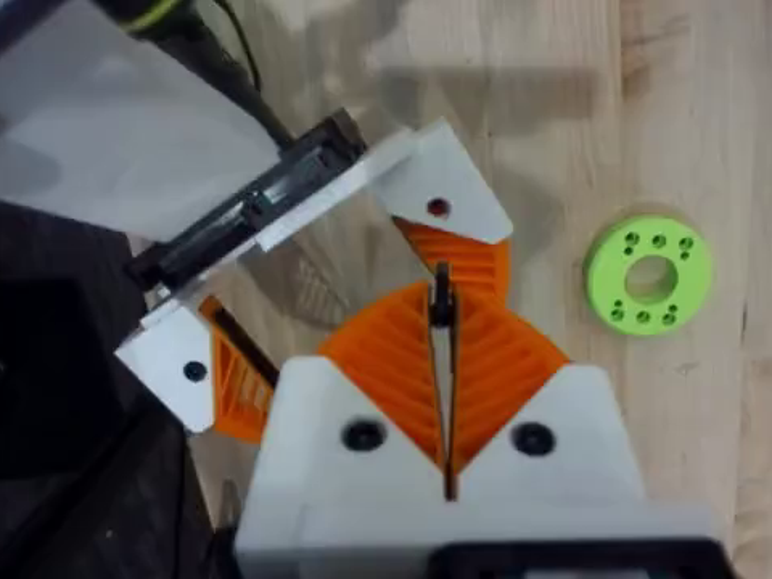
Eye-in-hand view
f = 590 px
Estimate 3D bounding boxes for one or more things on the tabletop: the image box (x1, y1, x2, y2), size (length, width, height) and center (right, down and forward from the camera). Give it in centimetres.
- green ring: [585, 216, 712, 336], [8.5, 8.4, 2.1], [18.4, -1.1, 40.9] cm

